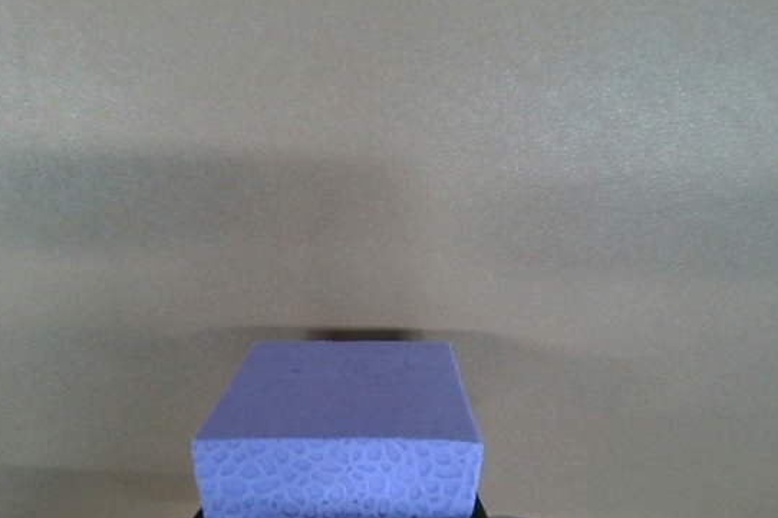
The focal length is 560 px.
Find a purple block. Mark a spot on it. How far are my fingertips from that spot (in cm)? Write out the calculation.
Where the fingertips would meet: pixel (347, 485), depth ≈ 16.4 cm
Purple block: pixel (338, 454), depth ≈ 11.9 cm
Forward = object depth - fingertip depth = 11.9 - 16.4 = -4.5 cm
Right of the fingertips ≈ 0.1 cm
Down from the fingertips ≈ -2.3 cm
Total distance = sqrt(forward^2 + right^2 + down^2) = sqrt((-4.5)^2 + 0.1^2 + (-2.3)^2) = 5.1 cm
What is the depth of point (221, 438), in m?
0.117
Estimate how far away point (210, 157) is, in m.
0.179
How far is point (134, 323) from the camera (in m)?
0.191
